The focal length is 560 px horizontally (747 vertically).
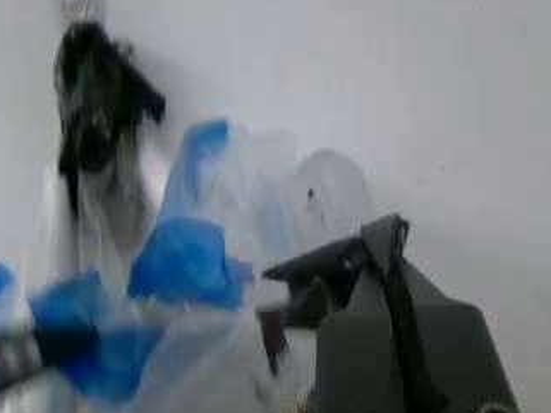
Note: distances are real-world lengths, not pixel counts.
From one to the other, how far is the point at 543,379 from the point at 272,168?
0.24m

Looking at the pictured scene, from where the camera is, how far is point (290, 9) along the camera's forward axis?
425 millimetres

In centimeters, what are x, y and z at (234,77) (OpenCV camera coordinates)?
(-3.0, -7.1, 43.5)

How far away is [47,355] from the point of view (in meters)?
0.27

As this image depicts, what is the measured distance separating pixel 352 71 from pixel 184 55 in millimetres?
127

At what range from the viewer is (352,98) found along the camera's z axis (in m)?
0.42

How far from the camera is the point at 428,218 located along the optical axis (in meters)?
0.42

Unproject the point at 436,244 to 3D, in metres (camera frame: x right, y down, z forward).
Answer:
(0.123, 0.022, 0.418)

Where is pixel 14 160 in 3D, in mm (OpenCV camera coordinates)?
(-205, -26, 469)

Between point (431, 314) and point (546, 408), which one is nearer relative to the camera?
point (431, 314)

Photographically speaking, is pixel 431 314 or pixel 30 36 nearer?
pixel 431 314

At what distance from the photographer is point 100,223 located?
42.1cm

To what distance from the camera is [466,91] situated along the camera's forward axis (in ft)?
1.33

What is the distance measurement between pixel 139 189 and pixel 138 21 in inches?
3.81

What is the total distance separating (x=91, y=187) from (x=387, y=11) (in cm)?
23.3

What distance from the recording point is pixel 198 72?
1.441 ft

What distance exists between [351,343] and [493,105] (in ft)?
1.09

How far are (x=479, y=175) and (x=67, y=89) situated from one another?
303 millimetres

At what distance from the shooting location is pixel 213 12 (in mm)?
435

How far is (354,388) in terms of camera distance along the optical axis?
0.10 m

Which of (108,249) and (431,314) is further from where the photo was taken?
(108,249)
